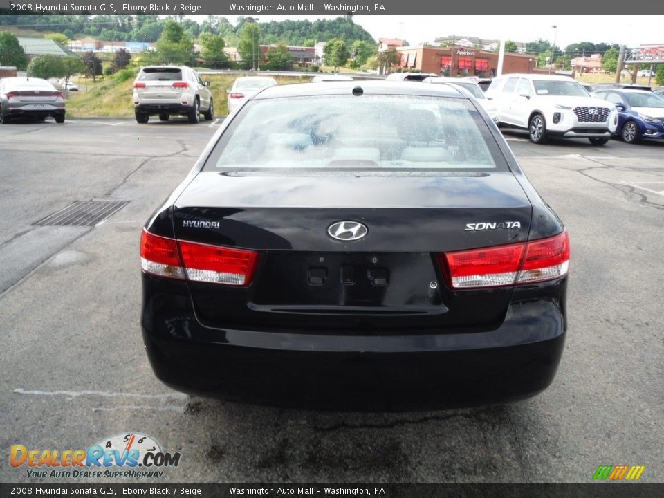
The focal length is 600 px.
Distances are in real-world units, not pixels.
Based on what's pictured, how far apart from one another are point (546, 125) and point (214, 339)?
15727mm

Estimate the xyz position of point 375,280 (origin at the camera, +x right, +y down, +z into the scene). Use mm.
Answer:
(164, 118, 2236)

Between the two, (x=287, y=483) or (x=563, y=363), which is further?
(x=563, y=363)

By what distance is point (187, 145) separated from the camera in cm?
1410

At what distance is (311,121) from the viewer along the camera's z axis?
127 inches

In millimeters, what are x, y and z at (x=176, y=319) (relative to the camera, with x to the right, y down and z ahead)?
(-617, 280, 2367)

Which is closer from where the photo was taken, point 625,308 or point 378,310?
point 378,310

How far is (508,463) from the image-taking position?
257cm

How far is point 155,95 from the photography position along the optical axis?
19.5 m

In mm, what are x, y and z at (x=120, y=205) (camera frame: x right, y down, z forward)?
(-2718, -563, 7672)

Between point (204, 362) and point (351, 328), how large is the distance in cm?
59

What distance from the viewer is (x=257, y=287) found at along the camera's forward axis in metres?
2.28

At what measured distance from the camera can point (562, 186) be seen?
384 inches

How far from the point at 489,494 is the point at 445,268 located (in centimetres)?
94

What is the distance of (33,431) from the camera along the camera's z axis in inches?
109

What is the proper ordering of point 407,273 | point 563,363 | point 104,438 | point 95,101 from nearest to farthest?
point 407,273 → point 104,438 → point 563,363 → point 95,101

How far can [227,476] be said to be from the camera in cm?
248

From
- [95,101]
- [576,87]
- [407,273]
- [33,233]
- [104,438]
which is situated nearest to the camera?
[407,273]

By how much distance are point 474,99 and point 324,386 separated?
2.12 metres

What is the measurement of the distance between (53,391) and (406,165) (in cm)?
216

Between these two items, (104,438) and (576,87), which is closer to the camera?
(104,438)

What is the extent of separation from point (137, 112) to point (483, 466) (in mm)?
19882

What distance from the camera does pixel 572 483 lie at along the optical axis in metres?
2.46
